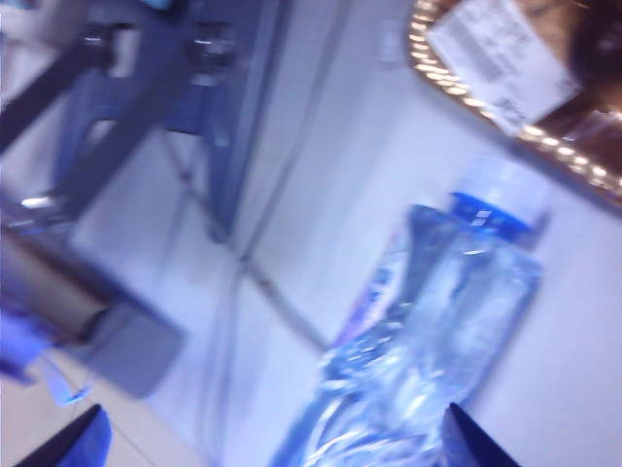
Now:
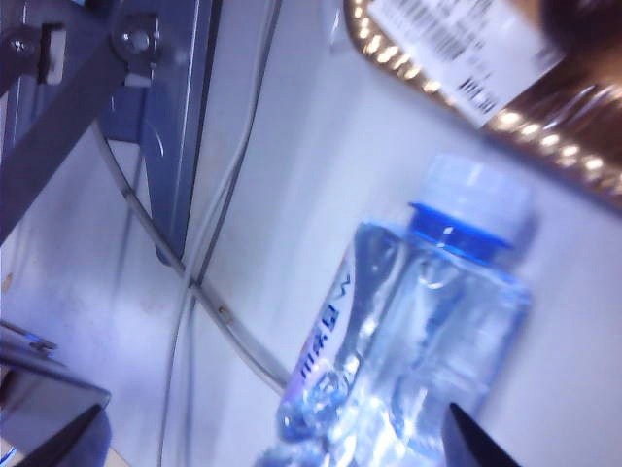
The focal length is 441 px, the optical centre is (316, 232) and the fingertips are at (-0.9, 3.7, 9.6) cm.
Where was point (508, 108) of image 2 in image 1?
[534, 123]
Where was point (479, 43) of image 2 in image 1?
[516, 71]
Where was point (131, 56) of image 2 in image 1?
[202, 59]
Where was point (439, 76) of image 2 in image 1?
[480, 94]
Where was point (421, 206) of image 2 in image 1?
[461, 194]
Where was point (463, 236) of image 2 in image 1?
[492, 221]
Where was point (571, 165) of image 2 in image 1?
[581, 172]
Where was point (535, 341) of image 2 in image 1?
[540, 316]
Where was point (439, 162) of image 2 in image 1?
[477, 160]
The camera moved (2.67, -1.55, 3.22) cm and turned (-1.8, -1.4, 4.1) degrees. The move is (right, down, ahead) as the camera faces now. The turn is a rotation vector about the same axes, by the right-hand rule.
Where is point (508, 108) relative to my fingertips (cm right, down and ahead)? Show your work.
Match in image 1: (534, 123)
Lens distortion: small
Without the rotation = (534, 123) rotated by (1.8, 1.4, -4.1) degrees = (541, 91)
Shift in x = 541 - 508 = 33 px
Pixels from centre = 541 - 316 = 225 px
Depth = (focal length * move right - pixels from centre * move ahead) / shift = (441 * 2.67 - 225 * 3.22) / 33 = (1177.47 - 724.5) / 33 = 452.97 / 33 = 13.7 cm
Right of the camera = (x - centre x) * depth / focal length = (508 - 316) * 13.7 / 441 = 6.0 cm
Down from the camera = (y - centre y) * depth / focal length = (108 - 232) * 13.7 / 441 = -3.9 cm
From the fingertips = (right, down, depth) - fingertips = (6.0, -3.9, 13.7) - (-0.9, 3.7, 9.6) = (6.9, -7.6, 4.1) cm
Between the fingers? no
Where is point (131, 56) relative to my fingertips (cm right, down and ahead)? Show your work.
Match in image 1: (202, 59)
Lens distortion: small
Without the rotation = (202, 59) rotated by (1.8, 1.4, -4.1) degrees = (199, 52)
Shift in x = 199 - 131 = 68 px
Pixels from centre = 199 - 316 = -117 px
Depth = (focal length * move right - pixels from centre * move ahead) / shift = (441 * 2.67 - (-117) * 3.22) / 68 = (1177.47 - (-376.74)) / 68 = 1554.21 / 68 = 22.9 cm
Right of the camera ≈ -9.5 cm
Down from the camera ≈ -9.0 cm
From the fingertips = (right, down, depth) - fingertips = (-9.5, -9.0, 22.9) - (-0.9, 3.7, 9.6) = (-8.6, -12.7, 13.3) cm
Between the fingers? no
